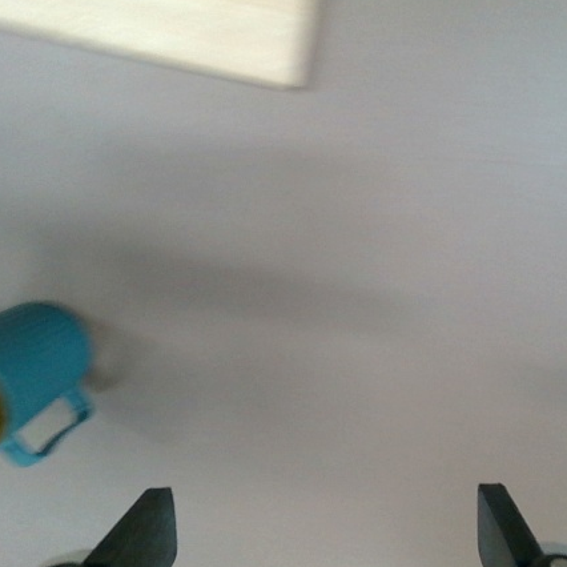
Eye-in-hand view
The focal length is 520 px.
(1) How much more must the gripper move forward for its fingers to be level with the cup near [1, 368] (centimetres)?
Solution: It's 16.7 centimetres.
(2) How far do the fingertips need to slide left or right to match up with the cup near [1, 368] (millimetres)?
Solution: From here, 218 millimetres left.
